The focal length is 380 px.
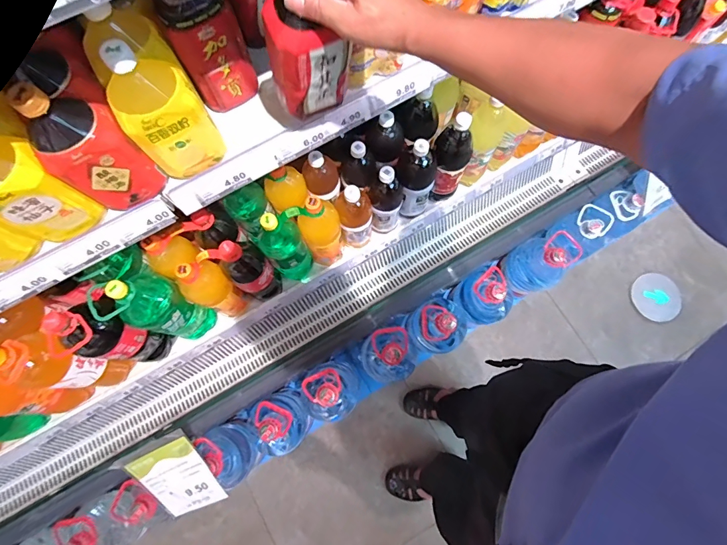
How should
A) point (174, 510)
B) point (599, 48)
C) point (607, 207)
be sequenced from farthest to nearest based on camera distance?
point (607, 207) → point (174, 510) → point (599, 48)

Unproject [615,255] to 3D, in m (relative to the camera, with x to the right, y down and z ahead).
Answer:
(0.865, -0.058, 1.310)

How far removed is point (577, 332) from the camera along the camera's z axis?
52.46 inches

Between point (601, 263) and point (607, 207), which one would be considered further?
point (601, 263)

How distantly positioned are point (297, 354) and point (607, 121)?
910mm

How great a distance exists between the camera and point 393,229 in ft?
3.120

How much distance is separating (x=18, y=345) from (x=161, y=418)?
432 millimetres

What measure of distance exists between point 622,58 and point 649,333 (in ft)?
4.337

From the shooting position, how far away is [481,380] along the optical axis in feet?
3.963

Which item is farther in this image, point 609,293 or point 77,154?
point 609,293

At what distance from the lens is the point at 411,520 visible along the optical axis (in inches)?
45.81

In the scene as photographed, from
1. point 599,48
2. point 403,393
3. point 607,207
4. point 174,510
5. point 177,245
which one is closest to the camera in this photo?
point 599,48

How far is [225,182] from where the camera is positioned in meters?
0.598

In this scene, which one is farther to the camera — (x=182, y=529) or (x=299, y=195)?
(x=182, y=529)

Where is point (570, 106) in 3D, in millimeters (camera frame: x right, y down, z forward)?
(181, -146, 334)

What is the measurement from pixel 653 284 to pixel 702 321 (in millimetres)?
180

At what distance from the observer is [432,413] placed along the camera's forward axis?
119.5 cm

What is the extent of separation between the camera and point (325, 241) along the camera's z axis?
0.807m

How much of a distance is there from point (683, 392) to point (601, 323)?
1254 millimetres

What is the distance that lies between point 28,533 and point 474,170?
1.387 metres

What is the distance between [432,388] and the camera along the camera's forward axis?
3.953 feet

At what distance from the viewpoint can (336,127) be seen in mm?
621

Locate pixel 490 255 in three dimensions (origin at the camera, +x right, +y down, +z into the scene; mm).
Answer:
(399, -53, 1196)
